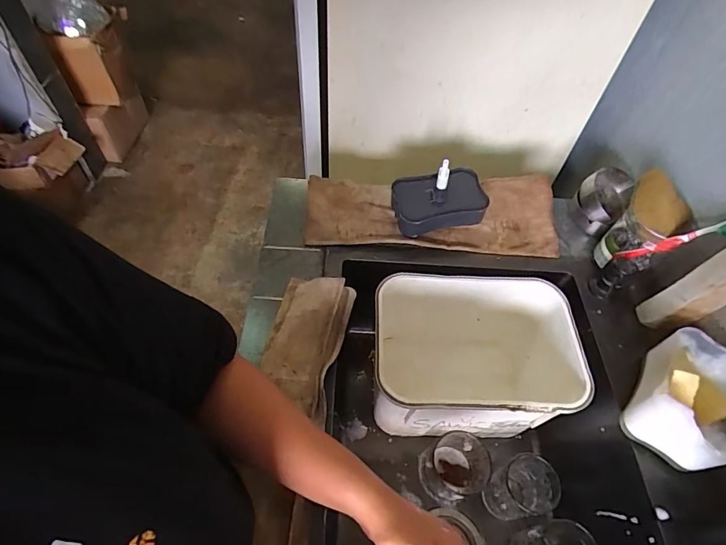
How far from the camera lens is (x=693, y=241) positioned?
536 millimetres

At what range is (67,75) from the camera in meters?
1.86

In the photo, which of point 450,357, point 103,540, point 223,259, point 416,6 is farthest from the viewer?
point 223,259

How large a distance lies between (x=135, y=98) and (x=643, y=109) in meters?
2.16

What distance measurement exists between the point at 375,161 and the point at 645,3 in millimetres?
497

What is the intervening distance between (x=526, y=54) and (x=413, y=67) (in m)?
0.18

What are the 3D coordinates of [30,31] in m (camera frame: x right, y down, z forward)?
(-1.355, -0.979, 1.649)

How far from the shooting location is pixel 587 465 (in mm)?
670

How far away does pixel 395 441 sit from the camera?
66.9cm

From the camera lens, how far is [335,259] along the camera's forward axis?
0.60 metres

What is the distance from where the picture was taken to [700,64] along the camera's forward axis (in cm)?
59.2

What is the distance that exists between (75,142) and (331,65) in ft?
5.31

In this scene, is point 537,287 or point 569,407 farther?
point 537,287

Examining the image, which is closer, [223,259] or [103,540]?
[103,540]

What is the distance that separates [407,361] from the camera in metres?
0.77

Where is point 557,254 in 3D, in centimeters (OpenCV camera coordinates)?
(30.7, -2.8, 64.1)

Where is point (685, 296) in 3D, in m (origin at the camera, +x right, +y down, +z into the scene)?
(0.398, 0.029, 0.500)

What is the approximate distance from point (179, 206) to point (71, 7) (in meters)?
0.92

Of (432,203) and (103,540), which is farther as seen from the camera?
(432,203)

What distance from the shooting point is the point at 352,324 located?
771 mm

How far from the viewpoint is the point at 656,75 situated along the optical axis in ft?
2.31

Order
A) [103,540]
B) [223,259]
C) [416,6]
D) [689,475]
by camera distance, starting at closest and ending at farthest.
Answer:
[103,540] → [689,475] → [416,6] → [223,259]

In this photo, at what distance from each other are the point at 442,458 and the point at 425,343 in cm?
19.7
